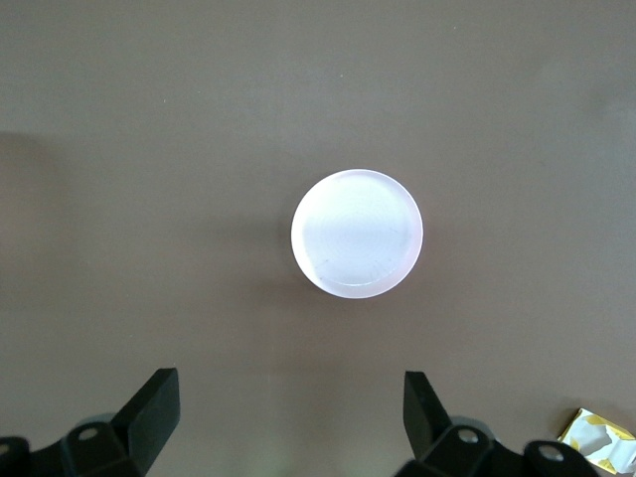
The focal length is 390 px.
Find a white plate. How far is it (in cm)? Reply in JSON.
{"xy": [356, 226], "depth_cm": 55.3}
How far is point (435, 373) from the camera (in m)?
0.609
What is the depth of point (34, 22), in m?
0.492
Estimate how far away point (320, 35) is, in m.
0.502
